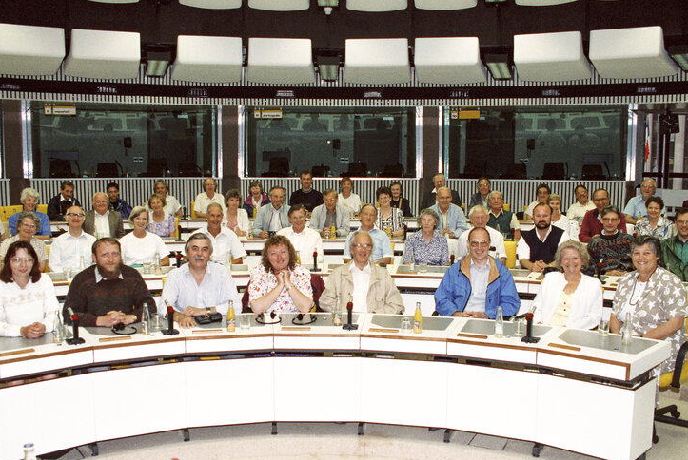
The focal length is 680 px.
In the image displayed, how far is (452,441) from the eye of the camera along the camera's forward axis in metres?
4.78

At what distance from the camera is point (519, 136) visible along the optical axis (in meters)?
13.9

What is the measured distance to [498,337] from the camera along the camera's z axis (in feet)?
15.1

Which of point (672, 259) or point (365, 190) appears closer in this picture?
point (672, 259)

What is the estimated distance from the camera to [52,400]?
4.26 meters

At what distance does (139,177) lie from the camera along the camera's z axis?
41.6 ft

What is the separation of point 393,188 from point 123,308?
230 inches

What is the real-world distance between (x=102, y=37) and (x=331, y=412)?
687 centimetres

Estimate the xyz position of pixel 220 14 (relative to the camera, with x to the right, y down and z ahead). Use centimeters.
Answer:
(-184, -321, 1012)

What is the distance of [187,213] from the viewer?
41.3 feet

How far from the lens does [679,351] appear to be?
4.72 metres

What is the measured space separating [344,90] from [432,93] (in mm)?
1418

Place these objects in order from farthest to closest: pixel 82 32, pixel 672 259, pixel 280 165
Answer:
pixel 280 165
pixel 82 32
pixel 672 259

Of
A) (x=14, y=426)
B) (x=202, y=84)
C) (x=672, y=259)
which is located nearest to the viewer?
(x=14, y=426)

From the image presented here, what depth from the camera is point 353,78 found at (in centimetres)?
1048

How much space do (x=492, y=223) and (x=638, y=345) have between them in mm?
4460

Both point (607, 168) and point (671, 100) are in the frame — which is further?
point (607, 168)

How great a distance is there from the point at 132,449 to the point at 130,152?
1057 centimetres

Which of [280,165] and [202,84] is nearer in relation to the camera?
[202,84]

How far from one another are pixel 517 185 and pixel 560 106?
1.85 m

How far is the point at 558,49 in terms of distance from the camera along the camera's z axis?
9.33 metres

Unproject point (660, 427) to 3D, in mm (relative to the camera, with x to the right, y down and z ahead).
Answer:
(2372, 1478, 5119)

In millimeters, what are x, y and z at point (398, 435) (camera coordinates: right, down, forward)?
(387, 1472, 4869)
